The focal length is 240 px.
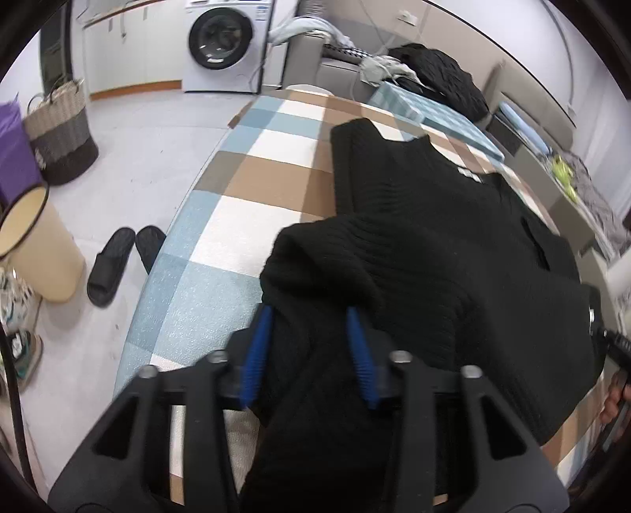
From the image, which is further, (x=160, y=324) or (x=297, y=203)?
(x=297, y=203)

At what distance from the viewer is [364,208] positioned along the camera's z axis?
0.210 metres

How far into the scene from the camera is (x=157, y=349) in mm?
124

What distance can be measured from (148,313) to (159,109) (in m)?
1.947

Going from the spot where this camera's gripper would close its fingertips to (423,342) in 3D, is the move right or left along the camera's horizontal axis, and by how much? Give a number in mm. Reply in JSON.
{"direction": "right", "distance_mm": 60}

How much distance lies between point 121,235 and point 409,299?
0.927 m

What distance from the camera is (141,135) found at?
1140 mm

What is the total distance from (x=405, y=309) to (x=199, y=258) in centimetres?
14.4

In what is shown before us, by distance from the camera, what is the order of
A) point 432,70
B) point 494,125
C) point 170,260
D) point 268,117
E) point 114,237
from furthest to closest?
point 494,125, point 432,70, point 114,237, point 268,117, point 170,260

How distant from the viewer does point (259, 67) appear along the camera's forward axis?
1.489m

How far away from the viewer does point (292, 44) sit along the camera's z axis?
1208 mm

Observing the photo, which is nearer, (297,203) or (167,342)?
(167,342)

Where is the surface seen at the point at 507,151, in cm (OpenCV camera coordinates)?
(212.2, -103.6, 178.6)

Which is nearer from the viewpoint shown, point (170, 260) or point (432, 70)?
point (170, 260)

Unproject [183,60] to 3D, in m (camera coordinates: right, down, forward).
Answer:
(-1.040, -1.570, 1.370)

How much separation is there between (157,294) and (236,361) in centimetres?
10.6

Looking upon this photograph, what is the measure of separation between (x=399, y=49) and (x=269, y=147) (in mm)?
2053

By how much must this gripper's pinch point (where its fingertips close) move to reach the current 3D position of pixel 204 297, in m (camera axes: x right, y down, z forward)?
(-0.070, -0.001, 0.023)

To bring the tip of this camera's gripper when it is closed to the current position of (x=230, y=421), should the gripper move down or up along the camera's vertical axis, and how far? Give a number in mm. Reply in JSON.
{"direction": "down", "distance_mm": 64}

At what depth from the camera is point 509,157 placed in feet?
5.803

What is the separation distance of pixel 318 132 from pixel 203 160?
949 millimetres

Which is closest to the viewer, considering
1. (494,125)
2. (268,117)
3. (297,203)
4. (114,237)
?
(297,203)

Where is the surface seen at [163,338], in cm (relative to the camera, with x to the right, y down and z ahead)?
(-9.4, 5.8, 12.9)

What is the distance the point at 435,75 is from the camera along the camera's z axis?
4.307 ft

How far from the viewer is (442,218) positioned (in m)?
0.222

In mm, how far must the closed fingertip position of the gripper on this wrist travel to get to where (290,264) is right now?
28

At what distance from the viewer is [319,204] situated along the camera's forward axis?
0.754ft
